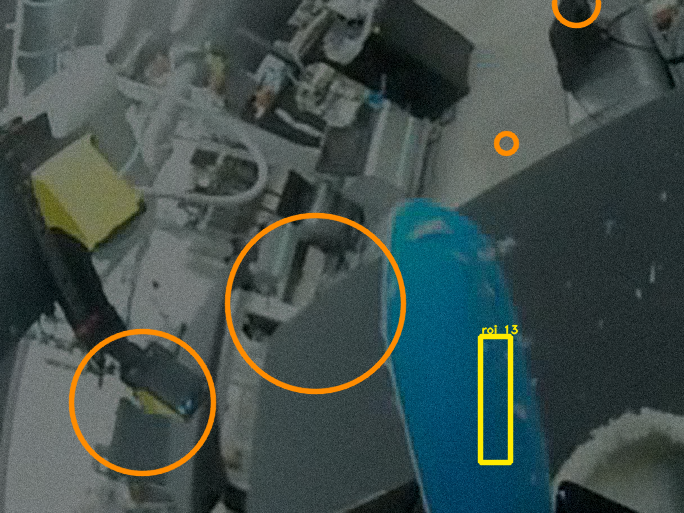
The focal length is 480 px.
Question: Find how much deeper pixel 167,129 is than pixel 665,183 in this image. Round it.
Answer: Around 1.5 meters, I think.

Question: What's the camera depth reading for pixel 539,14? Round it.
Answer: I'd say 1.8 meters.

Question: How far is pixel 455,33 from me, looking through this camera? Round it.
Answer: Maybe 2.2 meters.

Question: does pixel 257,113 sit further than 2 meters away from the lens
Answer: Yes.

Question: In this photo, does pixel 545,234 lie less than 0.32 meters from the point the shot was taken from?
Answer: Yes.

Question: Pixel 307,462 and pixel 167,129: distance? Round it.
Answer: Straight line: 1.6 meters.

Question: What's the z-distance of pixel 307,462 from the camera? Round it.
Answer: Close to 0.4 meters.

